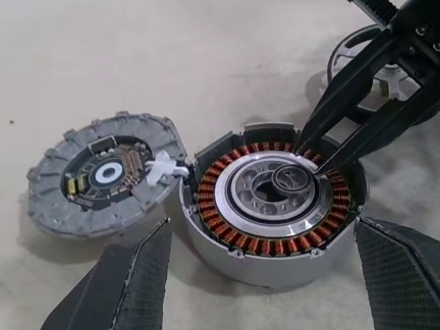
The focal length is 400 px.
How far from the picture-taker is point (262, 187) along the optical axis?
206 mm

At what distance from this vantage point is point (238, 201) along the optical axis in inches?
7.75

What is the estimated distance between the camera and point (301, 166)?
21.0cm

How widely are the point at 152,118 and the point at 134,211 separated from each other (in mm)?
74

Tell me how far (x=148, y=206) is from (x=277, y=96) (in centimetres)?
15.1

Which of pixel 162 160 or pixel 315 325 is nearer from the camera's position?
pixel 315 325

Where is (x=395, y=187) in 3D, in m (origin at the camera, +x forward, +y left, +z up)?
(0.229, -0.102, -0.013)

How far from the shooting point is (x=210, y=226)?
191mm

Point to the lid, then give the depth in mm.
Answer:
(107, 173), 226 mm

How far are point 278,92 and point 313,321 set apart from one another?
0.600 feet

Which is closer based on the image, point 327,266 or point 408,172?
point 327,266

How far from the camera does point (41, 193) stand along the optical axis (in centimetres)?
21.7

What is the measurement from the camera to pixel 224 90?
315 millimetres

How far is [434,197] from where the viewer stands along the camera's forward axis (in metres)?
0.221

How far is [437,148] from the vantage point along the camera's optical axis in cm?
24.9

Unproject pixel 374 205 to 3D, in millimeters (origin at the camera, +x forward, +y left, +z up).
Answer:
(220, -86, -23)

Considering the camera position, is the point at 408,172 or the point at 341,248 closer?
the point at 341,248

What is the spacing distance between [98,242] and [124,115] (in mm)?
84

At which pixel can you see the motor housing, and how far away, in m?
(248, 240), 0.183 m
